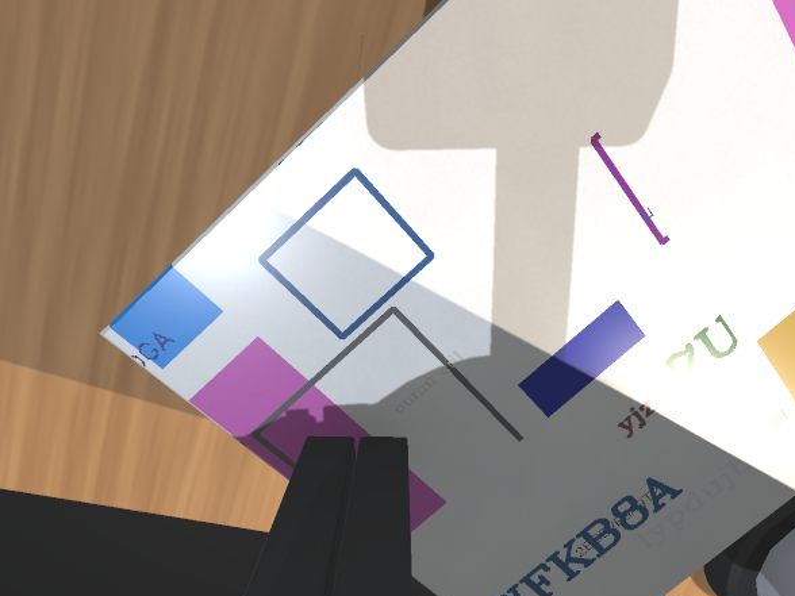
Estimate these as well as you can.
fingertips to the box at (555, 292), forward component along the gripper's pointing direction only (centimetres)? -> 2.2
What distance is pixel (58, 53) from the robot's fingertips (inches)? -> 5.9
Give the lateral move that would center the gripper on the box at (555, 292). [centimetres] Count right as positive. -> +4.1
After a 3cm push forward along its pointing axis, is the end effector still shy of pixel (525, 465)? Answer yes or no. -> no
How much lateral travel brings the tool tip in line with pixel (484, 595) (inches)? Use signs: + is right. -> +1.1
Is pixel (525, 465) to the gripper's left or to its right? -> right
